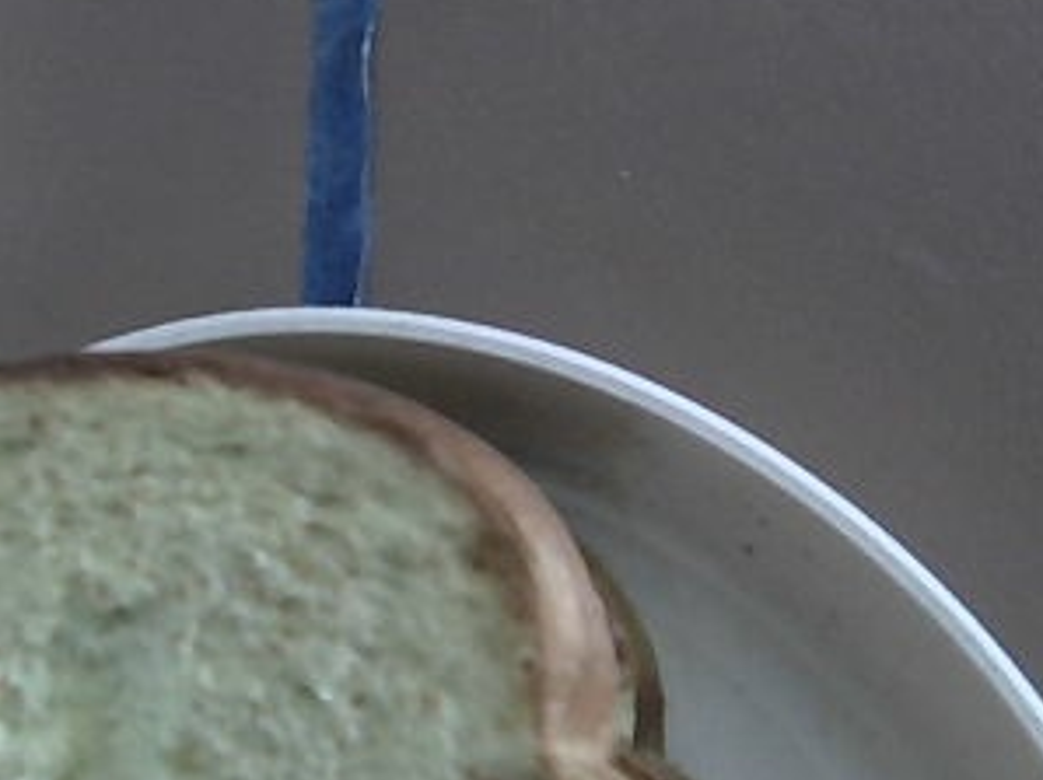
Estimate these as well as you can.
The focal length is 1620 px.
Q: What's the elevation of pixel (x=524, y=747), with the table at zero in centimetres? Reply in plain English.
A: It's 6.9 cm up.
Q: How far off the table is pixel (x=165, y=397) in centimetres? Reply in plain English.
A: Its height is 6.6 cm.
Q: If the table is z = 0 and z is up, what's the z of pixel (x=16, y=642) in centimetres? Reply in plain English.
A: Its height is 7.1 cm.
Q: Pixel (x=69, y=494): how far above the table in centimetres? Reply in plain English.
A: Its height is 6.8 cm.
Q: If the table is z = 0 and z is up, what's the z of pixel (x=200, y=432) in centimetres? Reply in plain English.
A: It's 6.6 cm up.
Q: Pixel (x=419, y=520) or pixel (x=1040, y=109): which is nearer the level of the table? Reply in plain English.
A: It's pixel (x=1040, y=109).
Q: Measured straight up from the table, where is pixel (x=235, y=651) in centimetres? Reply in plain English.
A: It's 7.0 cm up.
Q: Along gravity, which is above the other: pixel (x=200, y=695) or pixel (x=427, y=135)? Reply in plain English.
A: Pixel (x=200, y=695) is higher.
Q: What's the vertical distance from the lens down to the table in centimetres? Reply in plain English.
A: It's 21.2 cm up.
